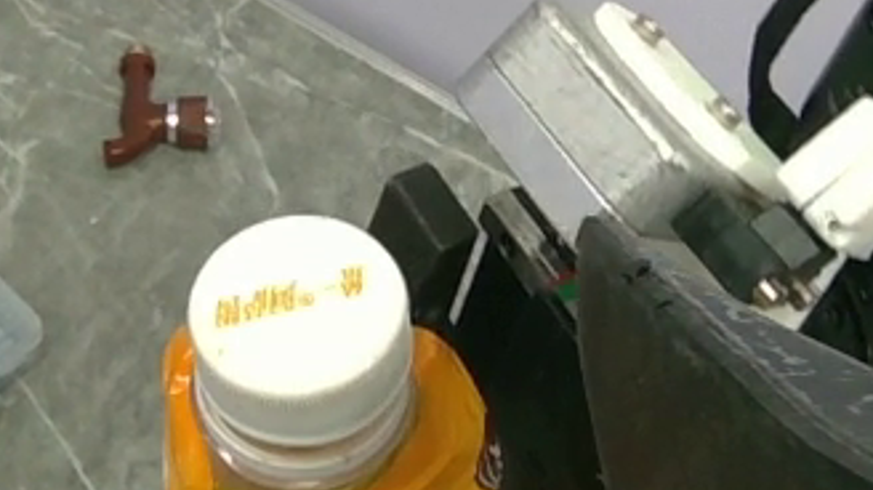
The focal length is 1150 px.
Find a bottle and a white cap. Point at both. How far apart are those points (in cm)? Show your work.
Bottle: pixel (328, 472), depth ≈ 15.8 cm
White cap: pixel (296, 312), depth ≈ 15.1 cm
Offset across the image ≈ 2.4 cm
Depth offset = 15.8 - 15.1 = 0.7 cm
Total distance = √(offset across the image² + depth offset²) = √(2.4² + 0.7²) = 2.5 cm
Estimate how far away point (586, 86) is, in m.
0.182
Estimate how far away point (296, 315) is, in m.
0.150
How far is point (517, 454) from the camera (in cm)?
24.7
